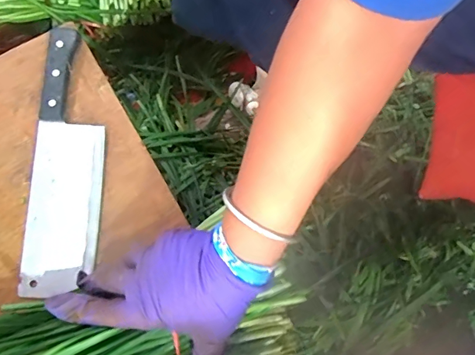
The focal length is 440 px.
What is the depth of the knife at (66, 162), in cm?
44.3
